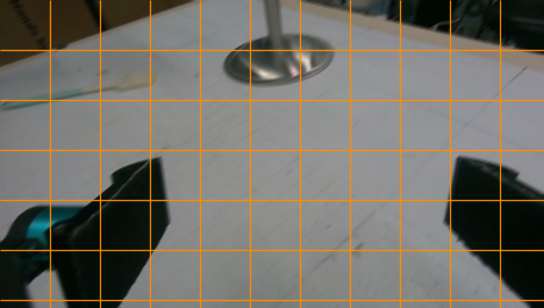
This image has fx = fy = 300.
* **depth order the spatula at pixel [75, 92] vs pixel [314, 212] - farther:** the spatula at pixel [75, 92]
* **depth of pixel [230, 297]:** 6.8 inches
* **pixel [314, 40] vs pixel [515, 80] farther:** pixel [314, 40]
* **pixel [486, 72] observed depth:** 12.2 inches
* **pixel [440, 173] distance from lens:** 8.7 inches
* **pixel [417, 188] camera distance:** 8.4 inches
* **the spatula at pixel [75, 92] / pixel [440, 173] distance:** 17.3 inches
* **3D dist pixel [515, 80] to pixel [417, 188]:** 7.5 inches
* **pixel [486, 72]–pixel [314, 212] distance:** 10.2 inches
